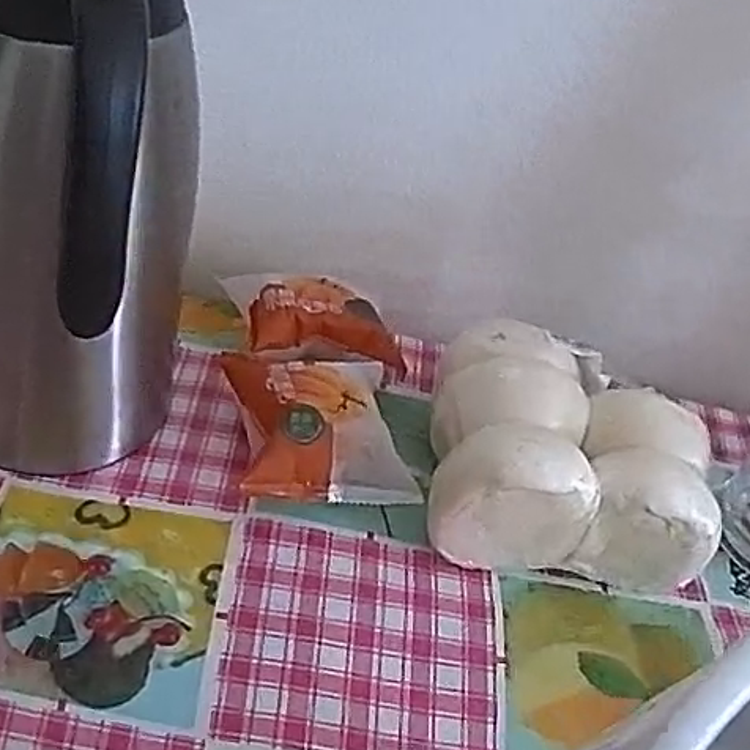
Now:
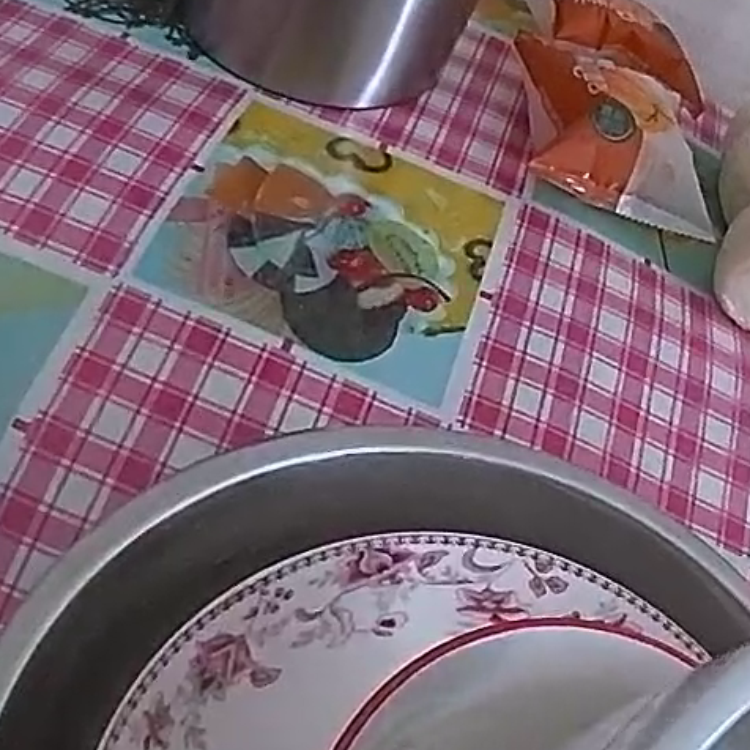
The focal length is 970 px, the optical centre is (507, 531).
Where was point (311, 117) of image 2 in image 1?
[60, 488]
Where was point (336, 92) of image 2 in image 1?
[79, 458]
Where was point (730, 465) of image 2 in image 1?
[465, 703]
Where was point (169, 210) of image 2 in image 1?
out of view
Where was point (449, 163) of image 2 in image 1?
[180, 498]
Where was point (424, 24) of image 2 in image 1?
[133, 380]
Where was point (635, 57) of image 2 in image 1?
[333, 342]
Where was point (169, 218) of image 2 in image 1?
out of view
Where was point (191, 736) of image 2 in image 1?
out of view
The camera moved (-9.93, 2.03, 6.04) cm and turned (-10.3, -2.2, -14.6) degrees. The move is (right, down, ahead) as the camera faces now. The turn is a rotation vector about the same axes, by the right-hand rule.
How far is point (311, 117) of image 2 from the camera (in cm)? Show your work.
Match in image 1: (60, 488)
Lens distortion: too large to triangulate
Depth ≈ 37.1 cm
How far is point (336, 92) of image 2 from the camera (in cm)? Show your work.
Match in image 1: (79, 458)
Lens distortion: too large to triangulate
Depth ≈ 37.0 cm
